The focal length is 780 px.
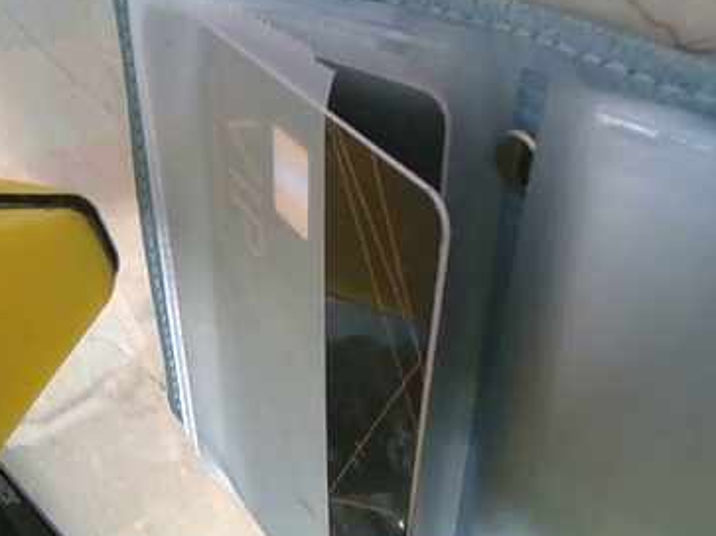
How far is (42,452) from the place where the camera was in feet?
0.983

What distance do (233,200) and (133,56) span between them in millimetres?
37

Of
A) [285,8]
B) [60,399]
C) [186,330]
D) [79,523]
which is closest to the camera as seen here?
[285,8]

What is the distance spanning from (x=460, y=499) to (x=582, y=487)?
24 mm

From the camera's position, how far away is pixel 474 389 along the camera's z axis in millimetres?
100

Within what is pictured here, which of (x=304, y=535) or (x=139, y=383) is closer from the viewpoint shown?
(x=304, y=535)

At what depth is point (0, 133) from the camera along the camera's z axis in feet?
0.667

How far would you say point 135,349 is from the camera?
0.624ft

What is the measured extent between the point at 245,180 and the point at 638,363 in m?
0.058

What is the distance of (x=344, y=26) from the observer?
92 mm

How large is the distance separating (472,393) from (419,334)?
1.9 cm

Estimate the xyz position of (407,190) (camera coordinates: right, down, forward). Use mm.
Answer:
(5, -8, 80)

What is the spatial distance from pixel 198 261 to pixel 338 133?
0.054 metres

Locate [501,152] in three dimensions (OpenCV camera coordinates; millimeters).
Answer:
(16, -12, 84)

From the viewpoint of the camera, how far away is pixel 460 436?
0.339 ft

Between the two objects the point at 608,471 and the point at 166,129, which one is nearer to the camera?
the point at 608,471

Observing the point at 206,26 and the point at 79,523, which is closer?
the point at 206,26

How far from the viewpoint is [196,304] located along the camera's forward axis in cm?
14.0

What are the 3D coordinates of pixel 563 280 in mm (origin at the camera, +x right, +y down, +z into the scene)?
(22, 1, 83)

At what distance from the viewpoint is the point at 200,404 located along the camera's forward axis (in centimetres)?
15.3

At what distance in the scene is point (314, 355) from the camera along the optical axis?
106mm

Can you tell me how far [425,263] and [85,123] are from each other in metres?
0.108

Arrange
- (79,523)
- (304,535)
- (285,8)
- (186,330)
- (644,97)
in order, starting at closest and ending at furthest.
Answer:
(644,97) < (285,8) < (304,535) < (186,330) < (79,523)
